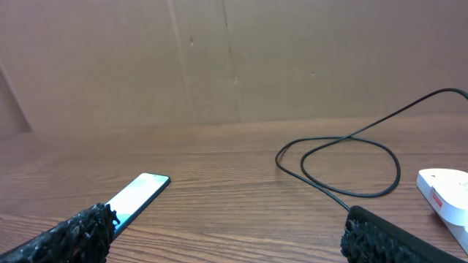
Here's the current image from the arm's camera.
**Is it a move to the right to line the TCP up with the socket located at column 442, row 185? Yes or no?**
yes

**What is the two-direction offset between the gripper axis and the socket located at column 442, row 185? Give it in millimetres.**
Go 247 mm to the right and 103 mm down.

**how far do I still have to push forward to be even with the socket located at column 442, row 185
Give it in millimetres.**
155 mm along the approach axis.

